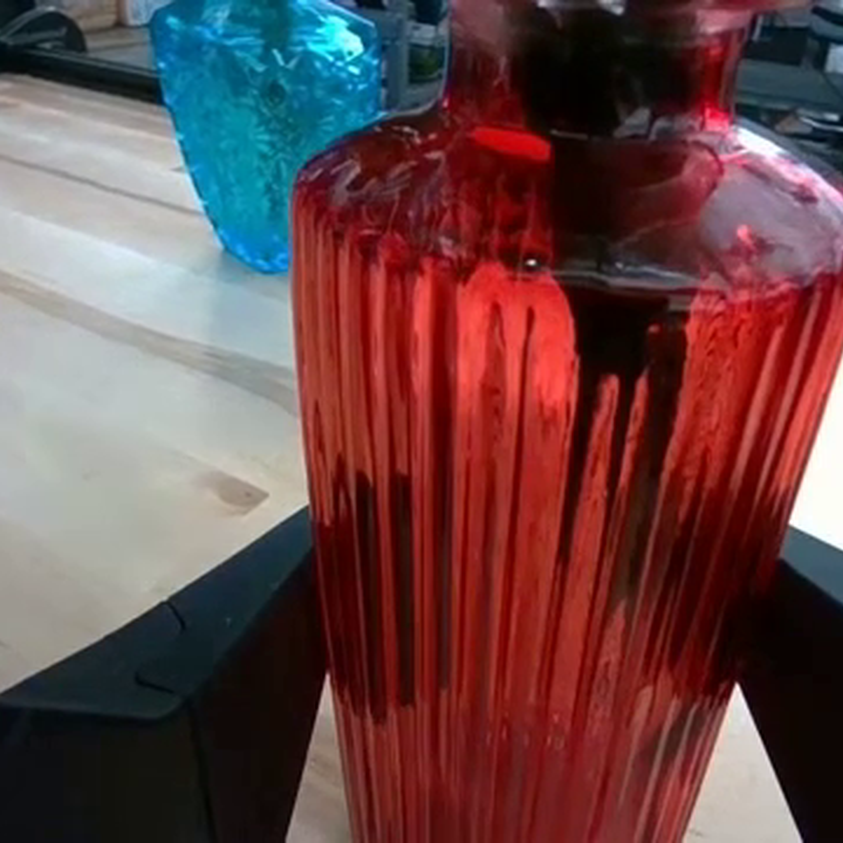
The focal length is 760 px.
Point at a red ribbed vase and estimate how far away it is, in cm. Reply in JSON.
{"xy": [581, 469], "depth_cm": 6.2}
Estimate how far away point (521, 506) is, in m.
0.07
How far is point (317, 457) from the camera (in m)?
0.08
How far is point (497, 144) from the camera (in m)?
0.06
